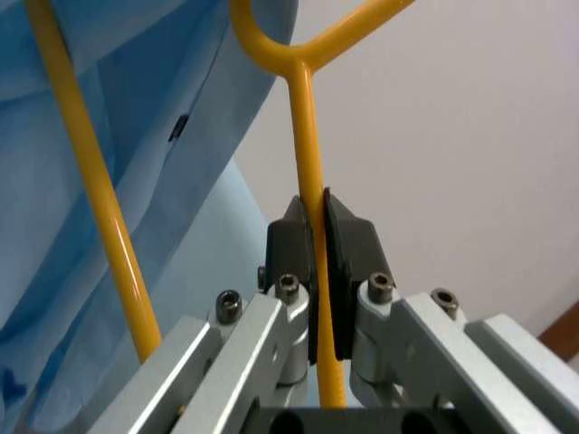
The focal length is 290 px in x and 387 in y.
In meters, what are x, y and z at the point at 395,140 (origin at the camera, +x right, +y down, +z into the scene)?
(0.226, -0.122, 0.602)

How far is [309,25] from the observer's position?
0.593 m

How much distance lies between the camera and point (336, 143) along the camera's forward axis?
1.943ft

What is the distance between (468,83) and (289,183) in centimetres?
41.3

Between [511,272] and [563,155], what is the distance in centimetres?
22.4

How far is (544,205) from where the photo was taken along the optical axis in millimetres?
623

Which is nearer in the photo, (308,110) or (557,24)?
(308,110)

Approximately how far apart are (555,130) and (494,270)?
0.875 ft

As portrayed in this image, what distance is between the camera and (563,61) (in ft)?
2.044

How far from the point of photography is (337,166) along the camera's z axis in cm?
59.2

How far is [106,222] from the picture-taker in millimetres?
128

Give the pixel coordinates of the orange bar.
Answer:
[308,172]

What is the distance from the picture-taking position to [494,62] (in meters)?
0.617

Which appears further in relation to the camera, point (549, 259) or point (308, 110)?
point (549, 259)

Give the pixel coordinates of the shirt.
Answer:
(135, 81)

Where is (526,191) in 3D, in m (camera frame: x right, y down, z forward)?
(0.516, -0.045, 0.620)

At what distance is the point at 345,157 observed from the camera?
0.594 m

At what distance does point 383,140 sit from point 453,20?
0.818ft

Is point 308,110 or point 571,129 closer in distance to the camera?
point 308,110
